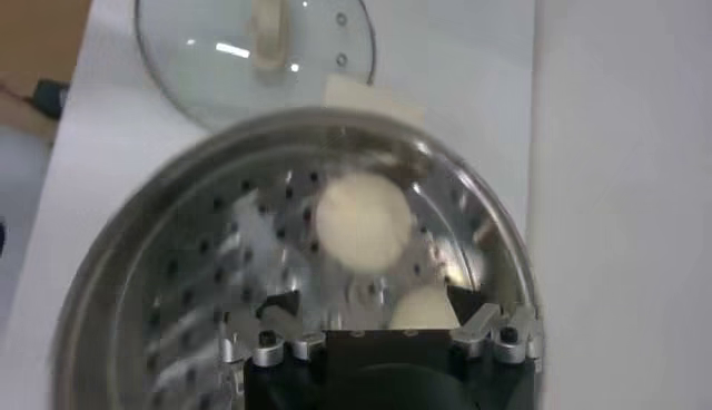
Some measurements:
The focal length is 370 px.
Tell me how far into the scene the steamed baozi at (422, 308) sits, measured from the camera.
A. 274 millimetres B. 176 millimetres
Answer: A.
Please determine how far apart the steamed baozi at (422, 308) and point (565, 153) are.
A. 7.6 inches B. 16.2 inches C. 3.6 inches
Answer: B.
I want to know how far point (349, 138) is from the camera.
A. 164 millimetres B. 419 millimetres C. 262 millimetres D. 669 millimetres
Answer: C.
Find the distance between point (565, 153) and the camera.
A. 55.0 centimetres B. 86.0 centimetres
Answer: A.
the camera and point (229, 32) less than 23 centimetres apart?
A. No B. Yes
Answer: A.
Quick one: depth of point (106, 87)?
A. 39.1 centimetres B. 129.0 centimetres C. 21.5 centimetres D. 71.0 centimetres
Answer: A.
